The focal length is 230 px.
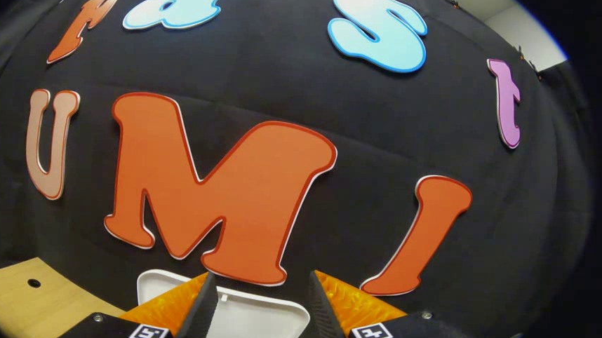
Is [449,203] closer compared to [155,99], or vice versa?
[155,99]

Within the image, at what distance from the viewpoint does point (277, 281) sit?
30.6 cm

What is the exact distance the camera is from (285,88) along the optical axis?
10.61 inches

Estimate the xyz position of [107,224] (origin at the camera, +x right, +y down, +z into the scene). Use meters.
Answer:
(-0.324, 0.108, 0.265)

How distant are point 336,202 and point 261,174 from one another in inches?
4.36

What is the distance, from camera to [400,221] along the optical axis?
1.054ft

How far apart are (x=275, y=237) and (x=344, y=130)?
18.7 centimetres

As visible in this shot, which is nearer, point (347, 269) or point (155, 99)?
point (155, 99)

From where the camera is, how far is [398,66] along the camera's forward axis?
0.286 meters

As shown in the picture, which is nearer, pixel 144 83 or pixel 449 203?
pixel 144 83

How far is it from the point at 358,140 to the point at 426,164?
0.126 metres

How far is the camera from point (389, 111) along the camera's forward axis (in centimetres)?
29.2

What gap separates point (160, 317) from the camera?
0.221 feet

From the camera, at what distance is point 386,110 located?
0.956 feet

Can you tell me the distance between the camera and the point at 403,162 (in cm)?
30.6

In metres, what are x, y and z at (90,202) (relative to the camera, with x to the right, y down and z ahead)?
(-0.360, 0.063, 0.256)

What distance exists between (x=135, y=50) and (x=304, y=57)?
0.872ft

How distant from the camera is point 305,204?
0.296 metres

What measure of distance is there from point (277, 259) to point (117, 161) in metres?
0.293

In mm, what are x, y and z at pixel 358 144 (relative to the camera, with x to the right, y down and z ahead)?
(78, -37, 294)

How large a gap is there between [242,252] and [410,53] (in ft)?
1.428
